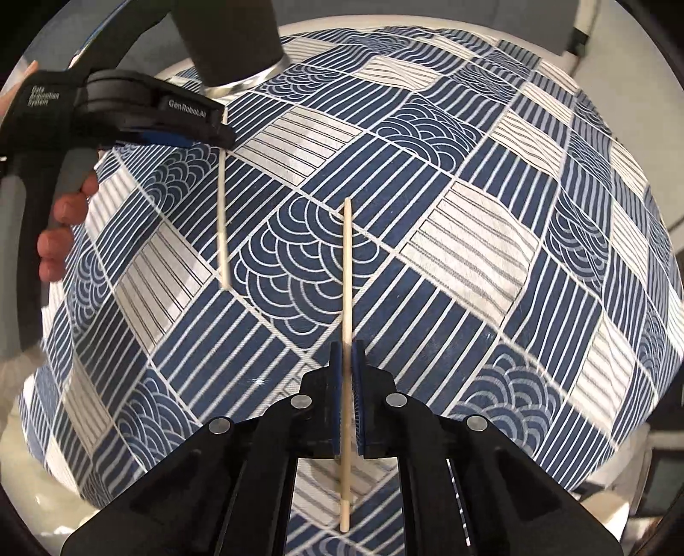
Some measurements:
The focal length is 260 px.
Find the distance between point (309, 175) and the camera. (in inches) Leave out the unit. 6.5
What depth would a depth sensor at the camera report for the patterned cloth @ (470, 239)? (in inches) Leave out the unit. It may not be in the frame, in which case answer "can't see it". 5.7
What distance is point (417, 363) from the camera at? (in inches) Leave out the unit. 5.0
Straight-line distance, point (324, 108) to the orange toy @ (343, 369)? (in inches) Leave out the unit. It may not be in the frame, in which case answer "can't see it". can't see it
